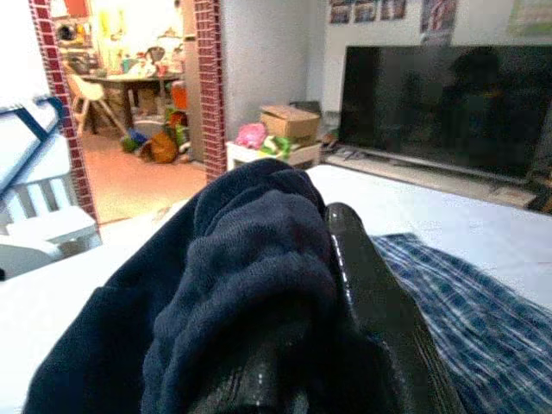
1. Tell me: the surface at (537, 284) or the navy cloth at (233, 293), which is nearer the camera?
the navy cloth at (233, 293)
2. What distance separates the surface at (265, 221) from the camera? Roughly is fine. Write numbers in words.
seven centimetres
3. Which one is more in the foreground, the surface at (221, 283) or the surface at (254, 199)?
the surface at (221, 283)
